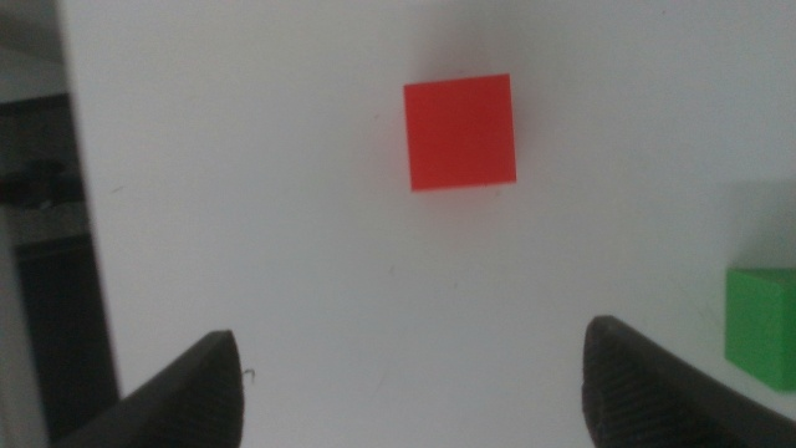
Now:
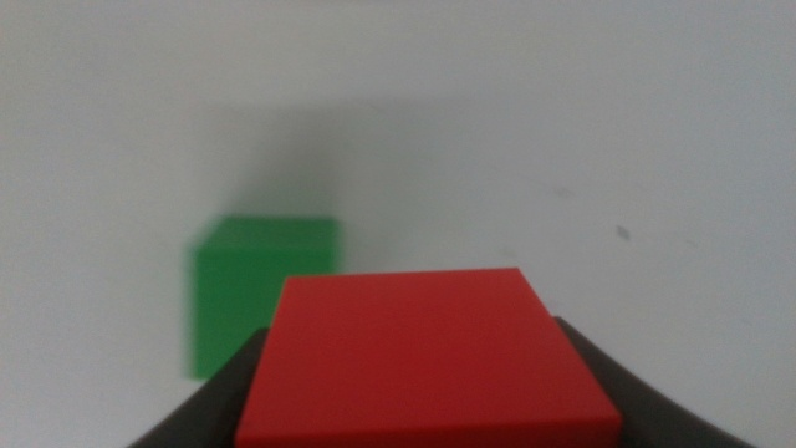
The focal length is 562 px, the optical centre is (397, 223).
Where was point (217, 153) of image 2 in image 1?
[754, 219]
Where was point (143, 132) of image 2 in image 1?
[700, 207]
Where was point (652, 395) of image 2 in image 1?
on the gripper
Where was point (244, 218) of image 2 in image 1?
[775, 269]
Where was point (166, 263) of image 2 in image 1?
[712, 306]
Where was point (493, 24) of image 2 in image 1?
out of view
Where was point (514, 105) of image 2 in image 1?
out of view
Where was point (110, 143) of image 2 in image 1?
[675, 216]
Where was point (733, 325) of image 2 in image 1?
out of view
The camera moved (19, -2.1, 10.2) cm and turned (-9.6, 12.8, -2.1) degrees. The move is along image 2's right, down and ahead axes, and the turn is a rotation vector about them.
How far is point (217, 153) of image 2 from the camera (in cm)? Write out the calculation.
Match in image 1: (754, 219)
Lens distortion: small
With the camera's turn undone = (754, 219) rotated by (9.6, -12.8, 2.1) degrees = (602, 139)
Parallax in x = 602 - 217 = 385 px
Pixels from centre = 602 - 397 = 205 px
Depth = (focal length · move right - pixels from centre · move ahead) / parallax = (562 · 19 - 205 · 10.2) / 385 = (10678 - 2091) / 385 = 8587 / 385 = 22.3 cm
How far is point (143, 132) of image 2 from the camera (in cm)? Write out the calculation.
Match in image 1: (700, 207)
Lens distortion: small
With the camera's turn undone = (700, 207) rotated by (9.6, -12.8, 2.1) degrees = (559, 125)
Parallax in x = 559 - 143 = 416 px
Pixels from centre = 559 - 397 = 162 px
Depth = (focal length · move right - pixels from centre · move ahead) / parallax = (562 · 19 - 162 · 10.2) / 416 = (10678 - 1652.4) / 416 = 9025.6 / 416 = 21.7 cm
